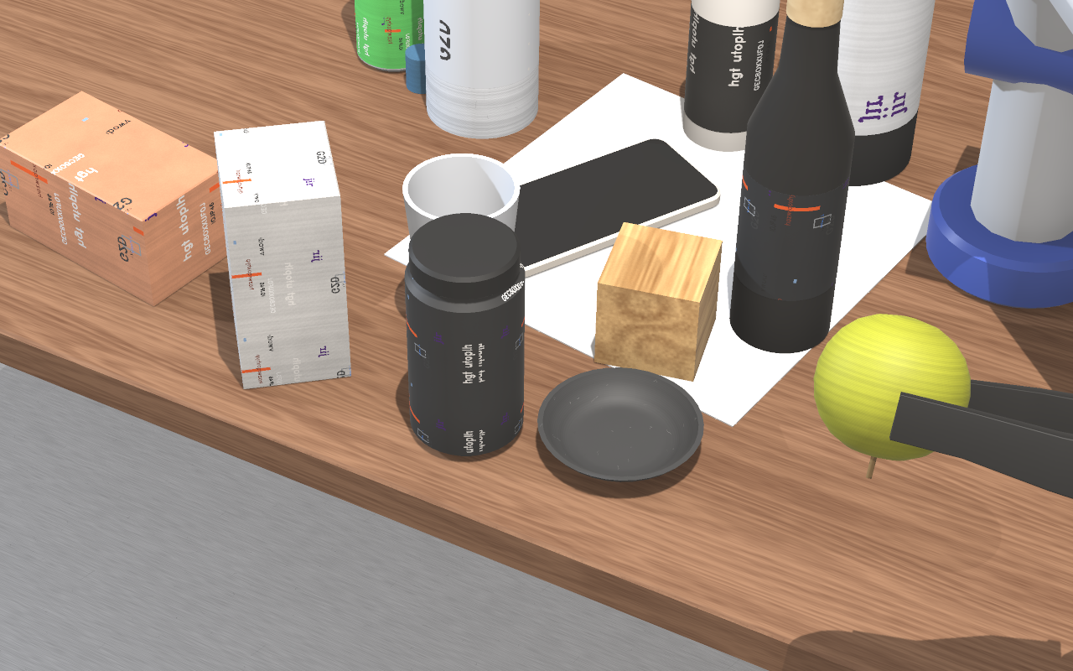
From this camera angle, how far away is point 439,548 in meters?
2.26

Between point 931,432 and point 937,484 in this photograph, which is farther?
point 937,484

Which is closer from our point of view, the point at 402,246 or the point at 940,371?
the point at 940,371

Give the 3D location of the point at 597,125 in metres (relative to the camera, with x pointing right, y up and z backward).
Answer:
(0.041, 0.141, -1.410)

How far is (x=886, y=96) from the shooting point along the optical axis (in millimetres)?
1319

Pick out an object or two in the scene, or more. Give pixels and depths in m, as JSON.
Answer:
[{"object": "bottle", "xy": [794, 189], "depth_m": 1.157}, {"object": "jar", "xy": [465, 334], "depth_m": 1.100}]

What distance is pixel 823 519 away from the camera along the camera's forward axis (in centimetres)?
113.1

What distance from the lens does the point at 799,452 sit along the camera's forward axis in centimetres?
117.1

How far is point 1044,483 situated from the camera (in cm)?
81.8

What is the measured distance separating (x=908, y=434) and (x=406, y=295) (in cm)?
35.6

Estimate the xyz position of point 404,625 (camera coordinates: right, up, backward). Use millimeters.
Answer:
(-137, -299, -2171)

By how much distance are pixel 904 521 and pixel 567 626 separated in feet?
3.52

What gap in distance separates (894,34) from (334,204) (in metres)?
0.38

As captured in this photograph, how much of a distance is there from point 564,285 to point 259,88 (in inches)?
11.71

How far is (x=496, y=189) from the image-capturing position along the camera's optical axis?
1.21 m

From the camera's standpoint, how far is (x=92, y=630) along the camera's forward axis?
7.091 ft

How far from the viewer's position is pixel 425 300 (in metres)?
1.10

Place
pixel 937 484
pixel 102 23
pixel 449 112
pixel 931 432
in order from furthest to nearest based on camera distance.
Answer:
pixel 102 23
pixel 449 112
pixel 937 484
pixel 931 432
